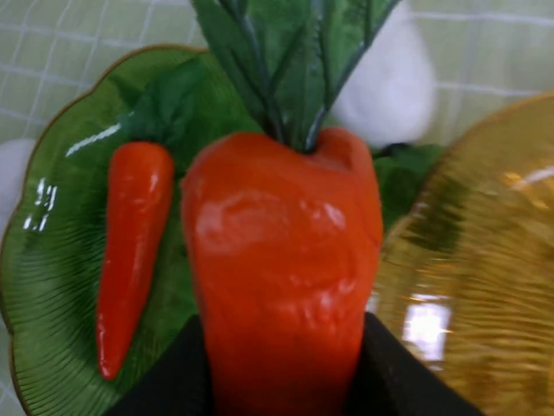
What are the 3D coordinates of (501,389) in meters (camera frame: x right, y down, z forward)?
(0.094, 0.076, 0.221)

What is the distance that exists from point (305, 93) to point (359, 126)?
0.16 meters

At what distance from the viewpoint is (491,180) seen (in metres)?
0.23

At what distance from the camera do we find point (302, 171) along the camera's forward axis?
0.278 ft

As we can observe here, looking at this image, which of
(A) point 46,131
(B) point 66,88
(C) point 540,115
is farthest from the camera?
(B) point 66,88

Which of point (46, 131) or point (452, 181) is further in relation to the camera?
point (46, 131)

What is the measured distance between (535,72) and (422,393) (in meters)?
0.22

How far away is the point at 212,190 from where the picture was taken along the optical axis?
3.27 inches

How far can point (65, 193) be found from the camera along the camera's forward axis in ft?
1.18

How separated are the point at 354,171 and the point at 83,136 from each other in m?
0.30

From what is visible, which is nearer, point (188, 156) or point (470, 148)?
point (470, 148)

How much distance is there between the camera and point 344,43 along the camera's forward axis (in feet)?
0.29

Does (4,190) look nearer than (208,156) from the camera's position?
No

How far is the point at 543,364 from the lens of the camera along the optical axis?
21.8cm

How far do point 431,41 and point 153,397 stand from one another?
10.05 inches

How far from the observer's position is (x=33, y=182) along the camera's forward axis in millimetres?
354

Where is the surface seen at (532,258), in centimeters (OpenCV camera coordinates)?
(11.0, 2.2, 22.9)

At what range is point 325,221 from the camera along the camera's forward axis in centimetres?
8.2

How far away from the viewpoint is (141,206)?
307 mm

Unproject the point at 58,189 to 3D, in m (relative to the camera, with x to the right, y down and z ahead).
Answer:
(-0.151, -0.013, 0.359)

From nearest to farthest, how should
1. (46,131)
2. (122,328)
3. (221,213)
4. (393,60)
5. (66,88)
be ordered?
(221,213) → (393,60) → (122,328) → (46,131) → (66,88)

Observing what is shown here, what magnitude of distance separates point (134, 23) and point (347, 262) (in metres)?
0.37
